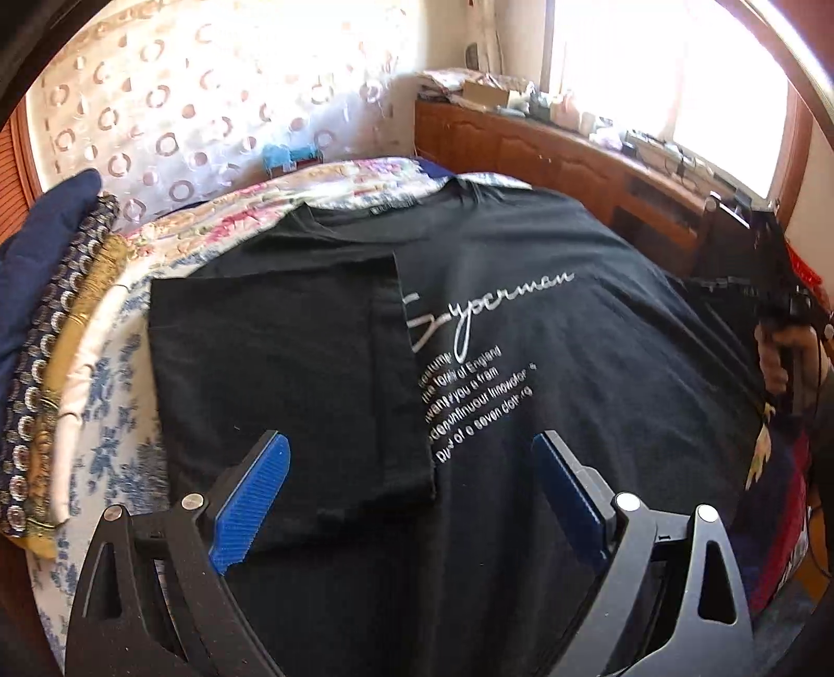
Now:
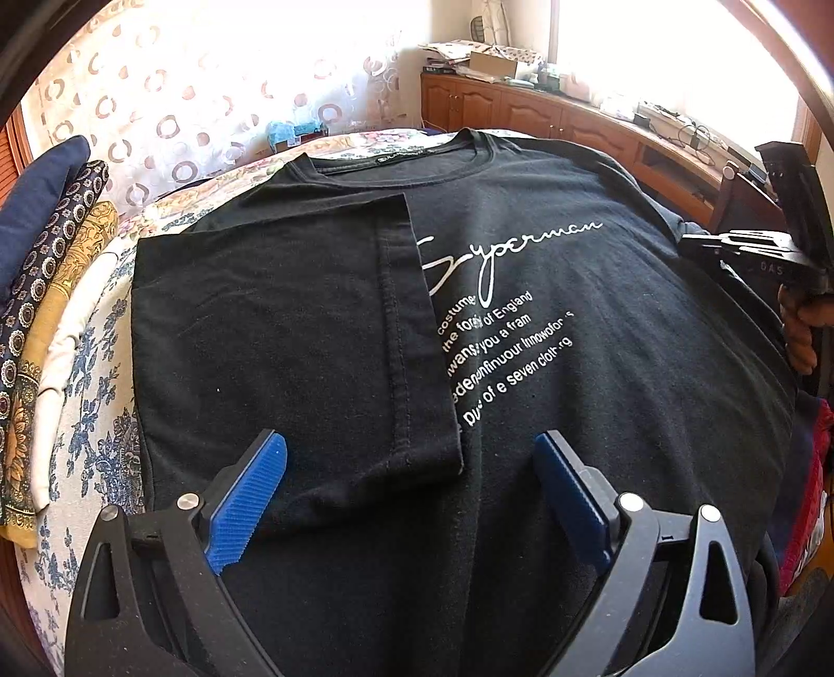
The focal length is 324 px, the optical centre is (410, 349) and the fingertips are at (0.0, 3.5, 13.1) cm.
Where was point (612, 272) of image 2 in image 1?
[577, 322]
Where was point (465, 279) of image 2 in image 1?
[443, 337]
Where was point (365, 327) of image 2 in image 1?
[358, 374]
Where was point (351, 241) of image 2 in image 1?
[346, 296]
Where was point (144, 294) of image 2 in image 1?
[162, 335]
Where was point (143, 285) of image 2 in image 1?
[160, 326]
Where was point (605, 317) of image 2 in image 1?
[565, 366]
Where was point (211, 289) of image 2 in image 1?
[224, 334]
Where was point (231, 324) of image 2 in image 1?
[243, 367]
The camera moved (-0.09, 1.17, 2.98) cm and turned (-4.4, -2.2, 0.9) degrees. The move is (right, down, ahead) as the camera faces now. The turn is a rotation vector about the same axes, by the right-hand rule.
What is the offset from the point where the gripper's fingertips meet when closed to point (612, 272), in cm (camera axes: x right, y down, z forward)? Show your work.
Same point in image 1: (577, 322)
Lens distortion: too large to triangulate
Depth by eye ≈ 16.5 cm
Right of the camera ≈ 12.3 cm
Down from the camera ≈ -4.7 cm
Offset = (right, down, depth) - fingertips = (12.3, -4.7, 16.5) - (0.0, 3.5, 13.1) = (12.3, -8.2, 3.4) cm
If I closed now, would that point be between the fingertips? no
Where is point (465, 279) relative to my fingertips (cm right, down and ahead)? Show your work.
Same point in image 1: (443, 337)
Lens distortion: small
Corrected for the turn = (443, 337) rotated by (4.4, 2.2, -0.9) degrees = (455, 311)
Parallax in y = 311 - 279 = 32 px
Pixels from centre = 311 - 349 = -38 px
Depth = (focal length × move down - pixels from centre × move ahead) / parallax = (324 × 1.17 - (-38) × 2.98) / 32 = (379.08 - (-113.24)) / 32 = 492.32 / 32 = 15.4 cm
Right of the camera = (x - centre x) × depth / focal length = (465 - 410) × 15.4 / 324 = 2.6 cm
Down from the camera = (y - centre y) × depth / focal length = (279 - 349) × 15.4 / 324 = -3.3 cm
Offset = (right, down, depth) - fingertips = (2.6, -3.3, 15.4) - (0.0, 3.5, 13.1) = (2.6, -6.8, 2.3) cm
If I closed now, would that point be between the fingertips? no
